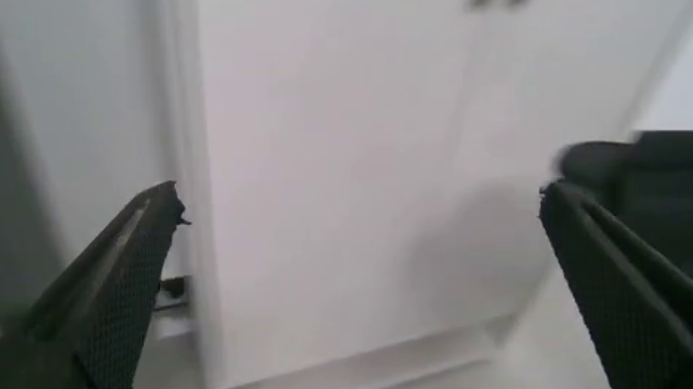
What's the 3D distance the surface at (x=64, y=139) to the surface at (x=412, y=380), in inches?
About 25.0 inches.
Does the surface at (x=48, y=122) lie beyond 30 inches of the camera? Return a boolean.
False
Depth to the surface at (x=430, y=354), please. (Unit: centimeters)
About 81.2 centimeters.
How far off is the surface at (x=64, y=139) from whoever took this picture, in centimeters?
About 57.0 centimeters.
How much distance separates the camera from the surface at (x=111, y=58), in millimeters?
About 545 millimeters.
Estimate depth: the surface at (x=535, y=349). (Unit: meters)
About 0.879 meters.
